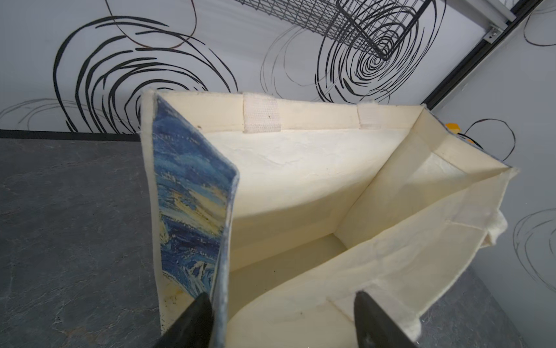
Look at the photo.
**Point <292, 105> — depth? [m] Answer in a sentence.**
The camera sees point <292, 105> at a depth of 0.18 meters.

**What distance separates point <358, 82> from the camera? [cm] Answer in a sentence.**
Seen from the camera, point <358, 82> lies at a depth of 57 centimeters.

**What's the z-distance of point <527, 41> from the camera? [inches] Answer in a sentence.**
From where the picture was taken, point <527, 41> is about 21 inches away.

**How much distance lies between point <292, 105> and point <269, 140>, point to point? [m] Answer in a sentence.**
Taking depth into account, point <292, 105> and point <269, 140> are 0.03 meters apart.

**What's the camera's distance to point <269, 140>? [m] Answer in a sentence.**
The distance between the lens and point <269, 140> is 0.18 meters.

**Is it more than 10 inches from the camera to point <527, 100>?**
Yep.

